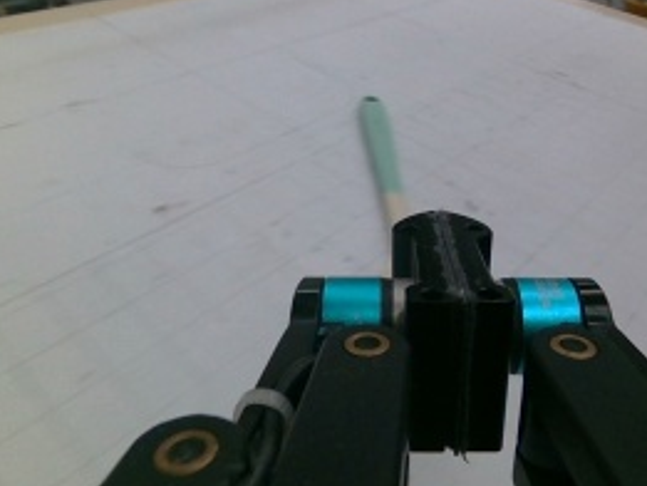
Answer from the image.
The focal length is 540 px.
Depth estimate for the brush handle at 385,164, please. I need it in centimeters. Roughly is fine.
29 centimeters

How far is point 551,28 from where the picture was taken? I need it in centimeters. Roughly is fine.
47 centimeters

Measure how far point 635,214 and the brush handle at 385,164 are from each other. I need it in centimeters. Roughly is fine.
13 centimeters

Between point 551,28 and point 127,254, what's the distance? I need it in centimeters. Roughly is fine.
42 centimeters

